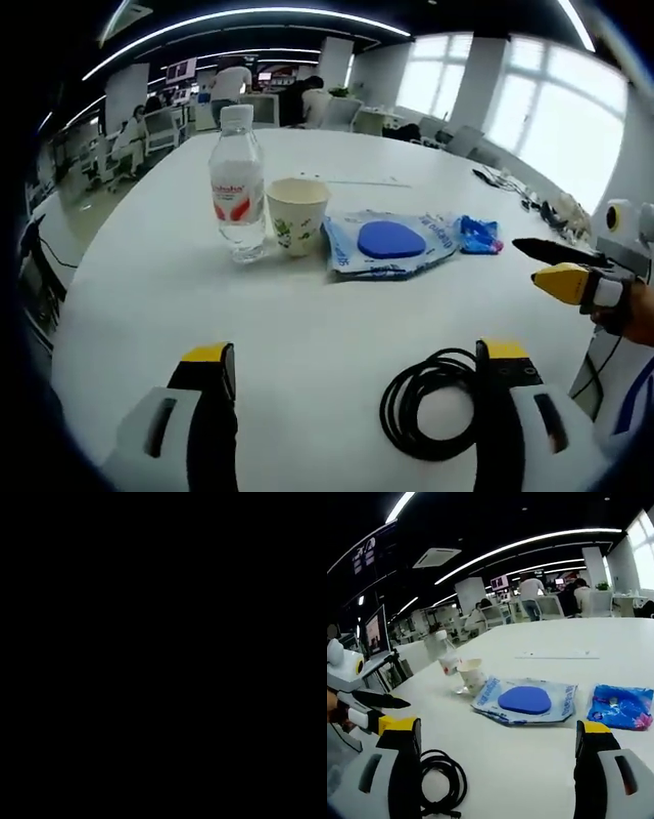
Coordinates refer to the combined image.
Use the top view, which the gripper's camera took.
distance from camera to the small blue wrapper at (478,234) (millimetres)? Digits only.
382
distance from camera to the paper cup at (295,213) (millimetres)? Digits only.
217
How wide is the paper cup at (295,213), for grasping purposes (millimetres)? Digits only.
60
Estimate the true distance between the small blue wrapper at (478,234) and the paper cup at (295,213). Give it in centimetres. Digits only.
35.9
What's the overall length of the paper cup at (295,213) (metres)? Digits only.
0.095
